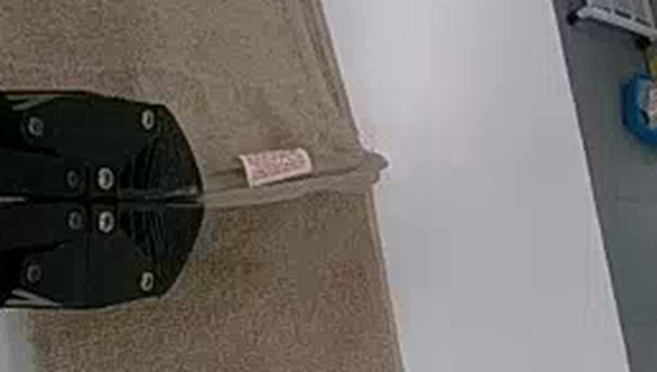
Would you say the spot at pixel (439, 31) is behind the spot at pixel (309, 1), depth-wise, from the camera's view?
Yes.
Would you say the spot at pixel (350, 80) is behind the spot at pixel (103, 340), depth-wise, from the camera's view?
Yes.
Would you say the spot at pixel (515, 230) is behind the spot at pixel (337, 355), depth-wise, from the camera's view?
Yes.
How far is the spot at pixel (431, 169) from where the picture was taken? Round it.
0.35 m.
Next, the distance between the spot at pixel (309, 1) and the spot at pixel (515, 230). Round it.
0.20 m.
